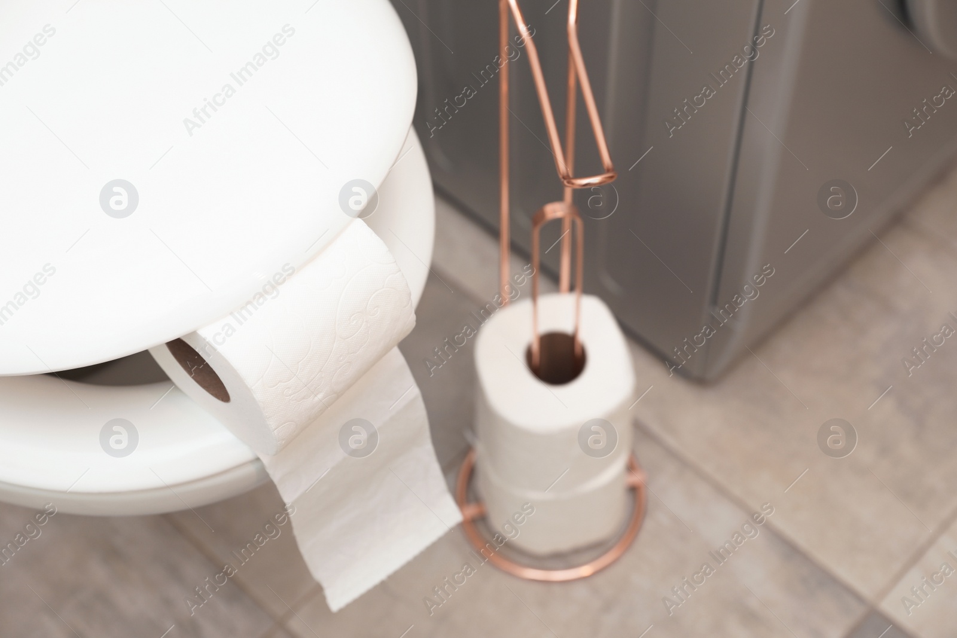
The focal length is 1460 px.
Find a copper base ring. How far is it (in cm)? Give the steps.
Position in the image: (548, 573)
Edges: (463, 523), (636, 535)
Apparent size = sqrt((636 - 463)^2 + (535 - 523)^2) = 173 px
Actual size: about 14.5 cm
Depth = focal length * actual size / apparent size = 1460 * 14.5 / 173 = 122.4 cm
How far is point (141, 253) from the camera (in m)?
0.859
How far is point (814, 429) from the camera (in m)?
1.286
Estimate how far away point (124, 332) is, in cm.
85.0
